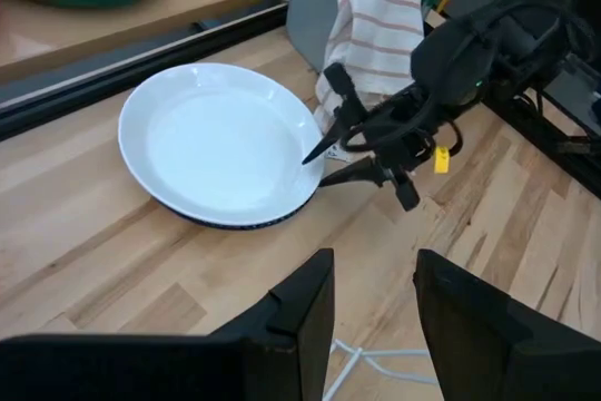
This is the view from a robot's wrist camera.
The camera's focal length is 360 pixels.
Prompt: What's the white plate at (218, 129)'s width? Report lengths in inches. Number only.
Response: 9.0

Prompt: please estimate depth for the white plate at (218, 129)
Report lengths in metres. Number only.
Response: 0.444

